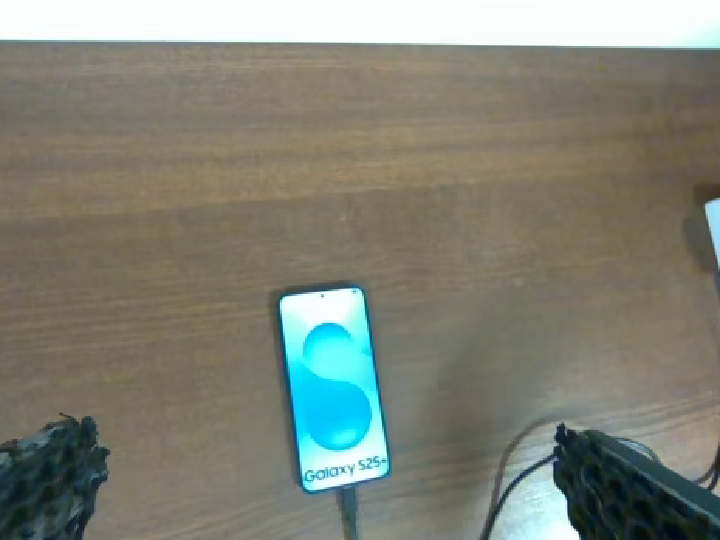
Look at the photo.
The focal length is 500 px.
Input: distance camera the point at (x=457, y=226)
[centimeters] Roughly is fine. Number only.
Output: 48
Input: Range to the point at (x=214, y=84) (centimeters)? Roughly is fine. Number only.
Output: 43
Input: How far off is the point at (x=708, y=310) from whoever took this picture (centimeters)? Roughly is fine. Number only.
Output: 56
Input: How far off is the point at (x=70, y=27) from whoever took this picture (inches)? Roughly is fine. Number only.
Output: 15
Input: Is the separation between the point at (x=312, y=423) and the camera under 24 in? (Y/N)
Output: Y
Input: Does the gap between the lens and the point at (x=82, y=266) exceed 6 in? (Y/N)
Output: Y
